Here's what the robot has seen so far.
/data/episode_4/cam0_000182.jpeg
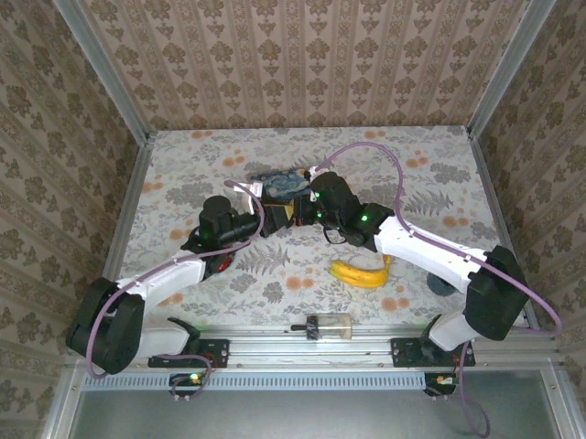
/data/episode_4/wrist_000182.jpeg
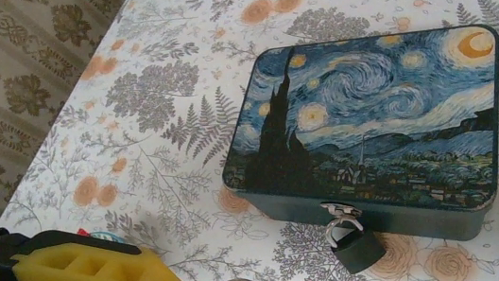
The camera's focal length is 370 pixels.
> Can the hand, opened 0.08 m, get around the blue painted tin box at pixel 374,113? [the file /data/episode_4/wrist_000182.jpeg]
No.
